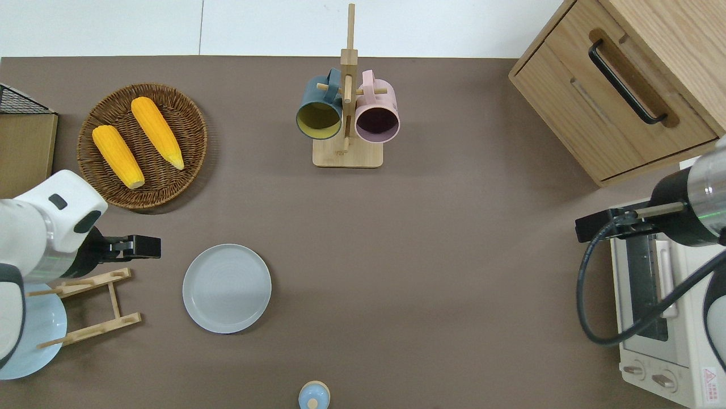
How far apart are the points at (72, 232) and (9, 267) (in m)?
0.076
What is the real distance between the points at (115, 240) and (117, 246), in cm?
1.0
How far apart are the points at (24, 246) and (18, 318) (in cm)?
6.9
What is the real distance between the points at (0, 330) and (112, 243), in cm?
19.1
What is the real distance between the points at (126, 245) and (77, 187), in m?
0.108
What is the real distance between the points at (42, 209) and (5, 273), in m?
0.092
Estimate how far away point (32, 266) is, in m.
0.399
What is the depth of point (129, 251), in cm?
51.6
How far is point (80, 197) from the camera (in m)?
0.435
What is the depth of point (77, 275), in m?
0.484
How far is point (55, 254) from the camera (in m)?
0.418
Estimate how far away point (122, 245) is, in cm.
52.0
